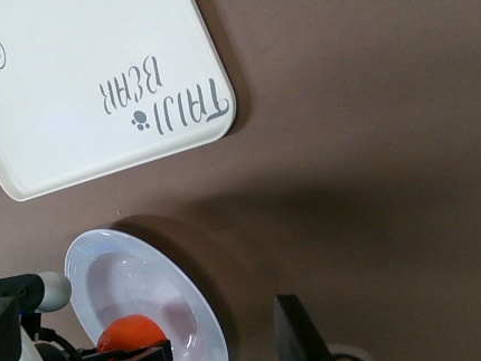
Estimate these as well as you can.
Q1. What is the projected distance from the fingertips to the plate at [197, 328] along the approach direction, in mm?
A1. ~252 millimetres

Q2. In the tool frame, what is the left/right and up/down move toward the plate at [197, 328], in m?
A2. Right by 0.033 metres / down by 0.154 metres

